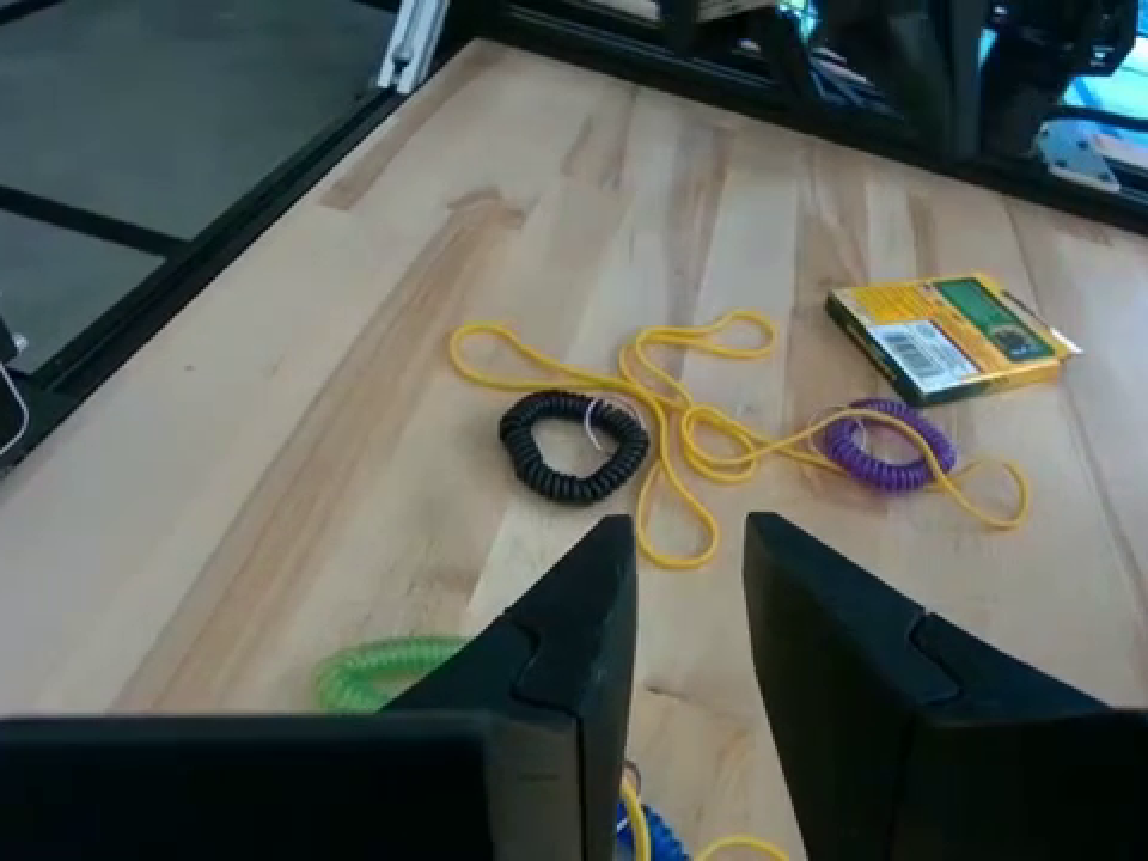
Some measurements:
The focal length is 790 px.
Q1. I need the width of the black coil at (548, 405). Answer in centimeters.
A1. I'd put it at 4.9 centimeters.

